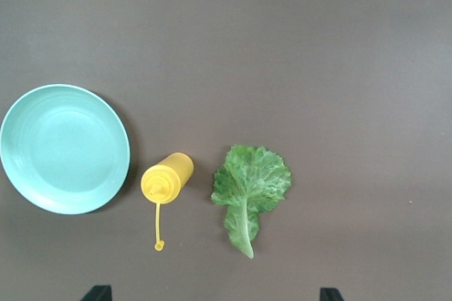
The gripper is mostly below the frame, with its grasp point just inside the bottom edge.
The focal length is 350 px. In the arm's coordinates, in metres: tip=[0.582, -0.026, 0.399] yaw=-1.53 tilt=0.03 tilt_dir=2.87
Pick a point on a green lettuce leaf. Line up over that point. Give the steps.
Green lettuce leaf: at (253, 179)
Going straight down, the gripper lands at: (235, 170)
Offset right in the picture ≈ 0.027 m
Offset up in the picture ≈ -0.014 m
Picture right, in the arm's axes = (cos(yaw), sin(yaw)) = (cos(-1.53), sin(-1.53)) = (0.041, -0.999)
Picture up, in the arm's axes = (-sin(yaw), cos(yaw)) = (0.999, 0.041)
Move = offset right * picture right + offset up * picture up = 0.027 * (0.041, -0.999) + (-0.014) * (0.999, 0.041) = (-0.013, -0.028) m
Target = tip + move = (0.582, -0.026) + (-0.013, -0.028) = (0.569, -0.054) m
Length of the move = sqrt((-0.013)^2 + (-0.028)^2) = 0.031 m
Lined up before the move (within 0.02 m)? 0.031 >= 0.02, so no
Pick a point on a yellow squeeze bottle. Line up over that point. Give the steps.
Yellow squeeze bottle: at (163, 179)
Going straight down, the gripper lands at: (235, 170)
Offset right in the picture ≈ -0.081 m
Offset up in the picture ≈ 0.010 m (as if seen from straight overhead; perspective puts the point's pixel below the landing spot)
Picture right, in the arm's axes = (cos(yaw), sin(yaw)) = (cos(-1.53), sin(-1.53)) = (0.041, -0.999)
Picture up, in the arm's axes = (-sin(yaw), cos(yaw)) = (0.999, 0.041)
Move = offset right * picture right + offset up * picture up = -0.081 * (0.041, -0.999) + 0.010 * (0.999, 0.041) = (0.007, 0.081) m
Target = tip + move = (0.582, -0.026) + (0.007, 0.081) = (0.589, 0.055) m
Length of the move = sqrt(0.007^2 + 0.081^2) = 0.081 m
Lined up before the move (within 0.02 m)? 0.081 >= 0.02, so no
